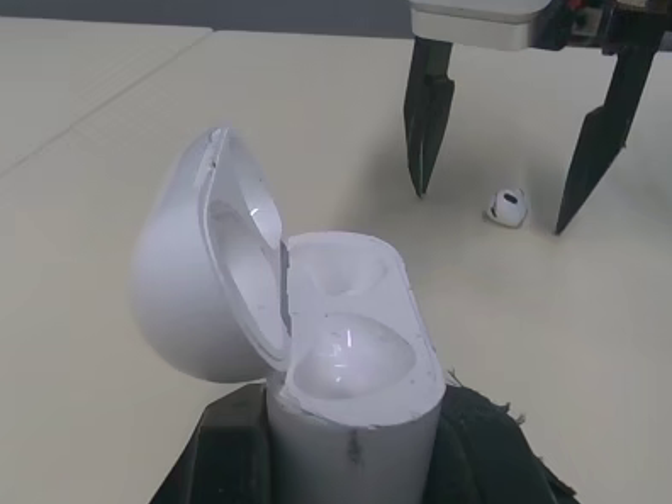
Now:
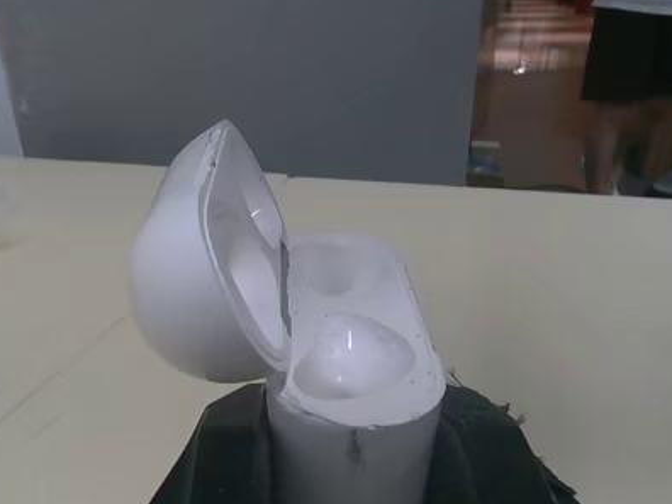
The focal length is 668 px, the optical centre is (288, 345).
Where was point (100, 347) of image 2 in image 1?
[0, 203]
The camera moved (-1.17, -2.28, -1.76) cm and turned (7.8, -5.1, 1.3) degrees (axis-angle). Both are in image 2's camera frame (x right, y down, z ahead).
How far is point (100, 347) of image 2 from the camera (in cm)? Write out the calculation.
In image 1: (0, 203)
Lens distortion: small
Corrected for the turn = (0, 203) rotated by (-7.8, 5.1, -1.3) degrees = (71, 305)
Parallax in y = 305 − 347 = -42 px
Pixels from centre = 305 − 345 = -40 px
Depth = (focal length × move down − pixels from centre × move ahead) ÷ parallax = (668 × (-2.28) − (-40) × (-1.76)) ÷ (-42) = (-1523.04 − 70.4) ÷ (-42) = -1593.44 ÷ (-42) = 37.9 cm
